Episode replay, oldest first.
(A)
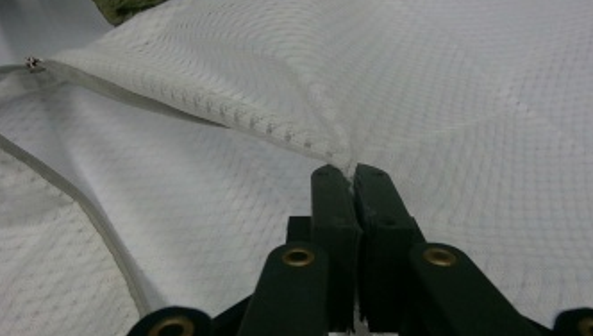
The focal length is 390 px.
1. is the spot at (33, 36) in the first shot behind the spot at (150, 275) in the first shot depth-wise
yes
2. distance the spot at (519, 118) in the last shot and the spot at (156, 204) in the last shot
Around 19.8 centimeters.
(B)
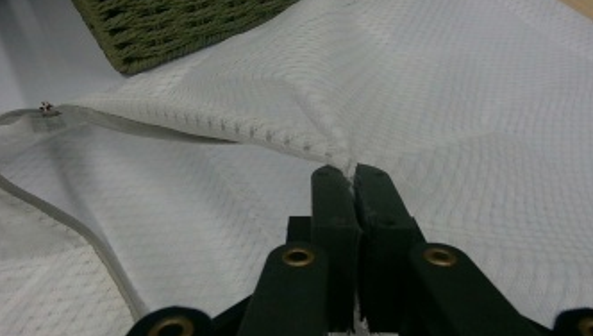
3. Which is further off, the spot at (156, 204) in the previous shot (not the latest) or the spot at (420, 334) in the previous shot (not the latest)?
I think the spot at (156, 204) in the previous shot (not the latest).
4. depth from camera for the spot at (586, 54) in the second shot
30.6 centimeters or so.
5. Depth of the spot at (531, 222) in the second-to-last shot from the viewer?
The spot at (531, 222) in the second-to-last shot sits about 17.9 centimeters away.
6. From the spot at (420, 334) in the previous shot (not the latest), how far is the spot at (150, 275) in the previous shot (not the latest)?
It comes to 13.8 centimeters.
